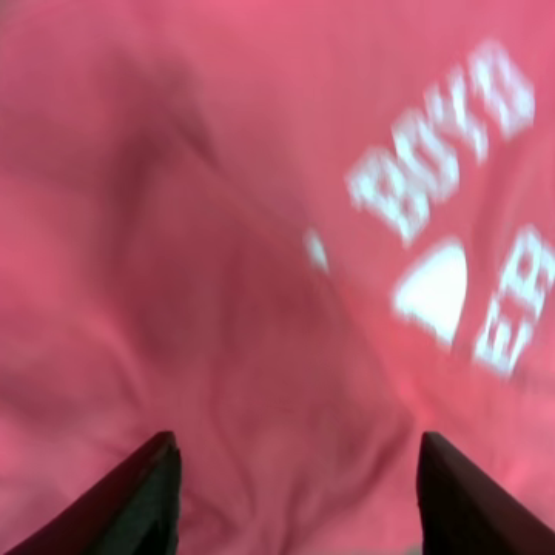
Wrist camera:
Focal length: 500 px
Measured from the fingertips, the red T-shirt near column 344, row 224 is 11 centimetres away.
